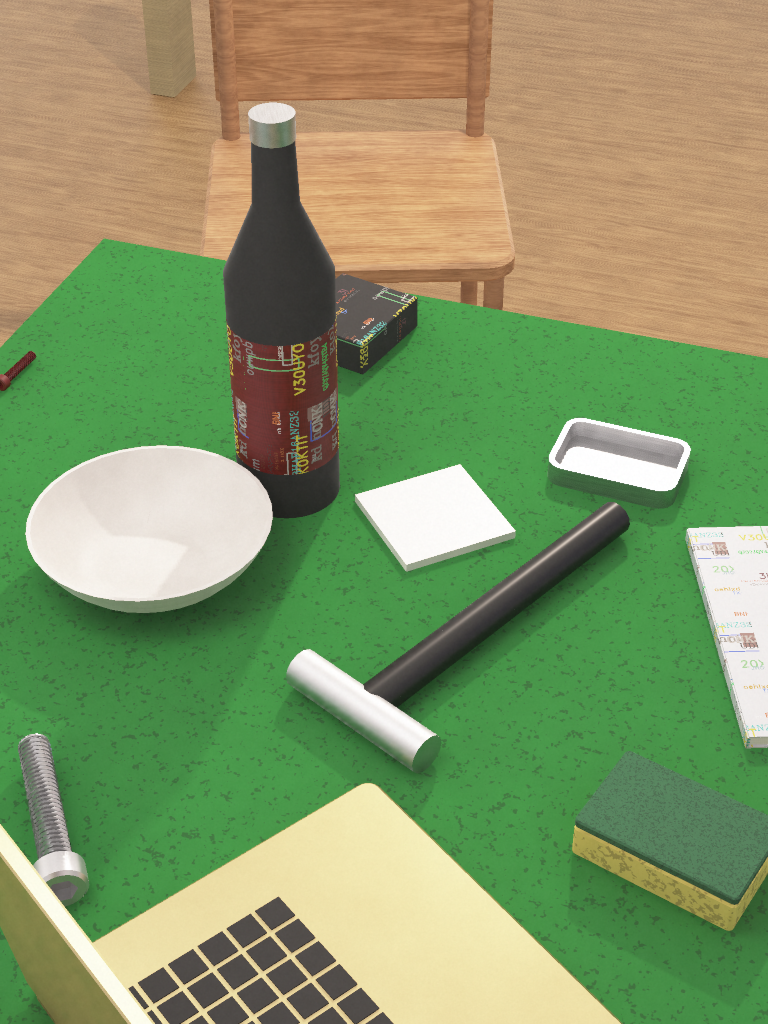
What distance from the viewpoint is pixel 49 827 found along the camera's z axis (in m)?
0.948

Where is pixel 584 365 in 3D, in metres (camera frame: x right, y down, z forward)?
(0.165, -0.121, 1.358)

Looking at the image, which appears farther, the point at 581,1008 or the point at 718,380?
the point at 718,380

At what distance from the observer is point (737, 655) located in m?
1.077

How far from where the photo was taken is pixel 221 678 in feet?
3.528

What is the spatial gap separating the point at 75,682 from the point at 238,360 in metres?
0.245

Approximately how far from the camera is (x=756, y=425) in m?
1.293

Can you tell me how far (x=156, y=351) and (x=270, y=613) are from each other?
34.2 cm

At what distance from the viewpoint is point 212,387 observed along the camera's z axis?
4.376 feet

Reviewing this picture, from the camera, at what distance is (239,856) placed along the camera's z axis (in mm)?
946

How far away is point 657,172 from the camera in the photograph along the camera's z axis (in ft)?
11.320

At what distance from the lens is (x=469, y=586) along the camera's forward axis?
1.146 meters

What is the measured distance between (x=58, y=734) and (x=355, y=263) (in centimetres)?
132.9

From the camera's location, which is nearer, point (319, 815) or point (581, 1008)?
point (581, 1008)

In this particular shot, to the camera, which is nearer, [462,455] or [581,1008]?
[581,1008]

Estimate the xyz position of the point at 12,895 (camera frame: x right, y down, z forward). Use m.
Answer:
(-0.164, 0.169, 0.726)

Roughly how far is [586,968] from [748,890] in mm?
101
